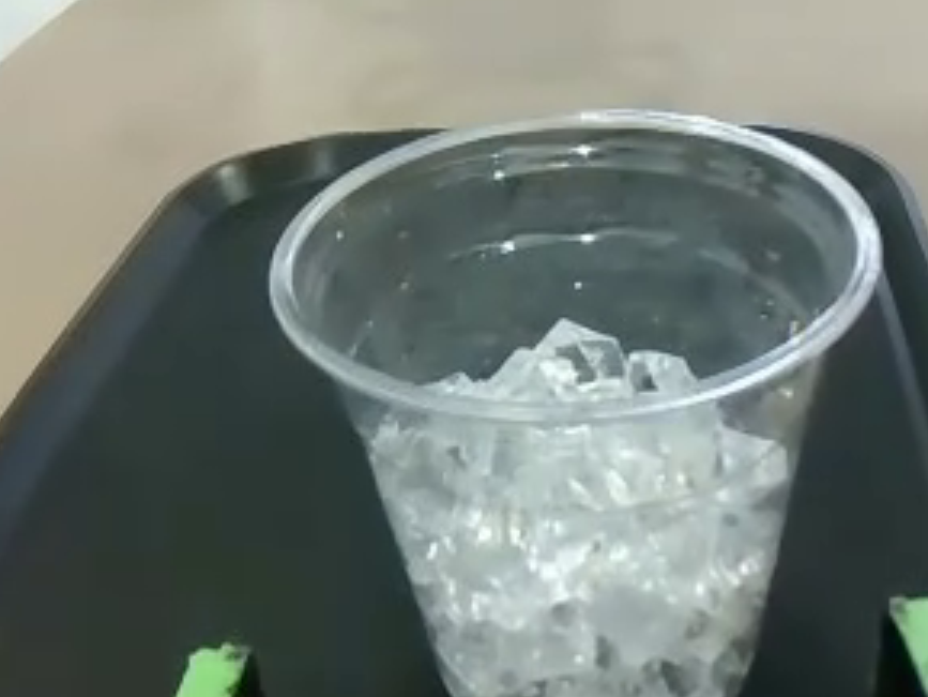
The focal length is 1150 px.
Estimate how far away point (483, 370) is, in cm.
21.7
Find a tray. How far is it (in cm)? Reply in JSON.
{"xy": [168, 499], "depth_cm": 29.5}
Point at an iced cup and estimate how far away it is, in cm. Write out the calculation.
Location: (576, 322)
Opposite edges: (441, 674), (627, 113)
Size in pixels = sqrt((627 - 441)**2 + (674 - 113)**2) = 591 px
True size ~ 10.8 cm
Distance = focal length * true size / size in pixels = 1150 * 10.8 / 591 = 21.0 cm
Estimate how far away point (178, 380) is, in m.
0.34
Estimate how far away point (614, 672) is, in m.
0.18
